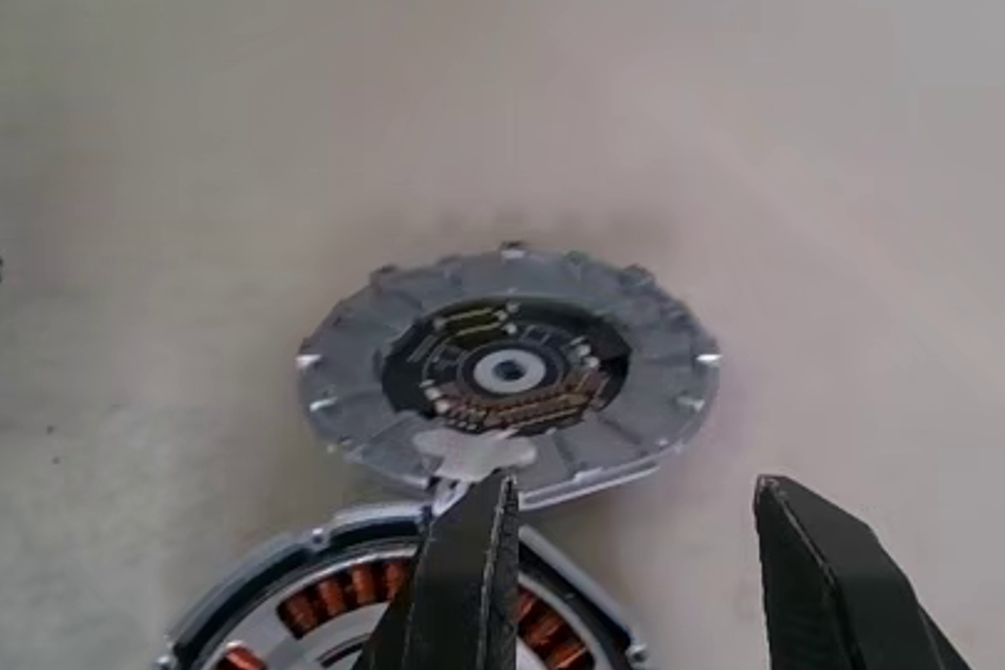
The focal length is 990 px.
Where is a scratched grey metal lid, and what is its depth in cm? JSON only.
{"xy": [549, 366], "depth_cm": 22.0}
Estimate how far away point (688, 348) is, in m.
0.217
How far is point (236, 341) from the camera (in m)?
0.240
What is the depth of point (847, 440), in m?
0.220
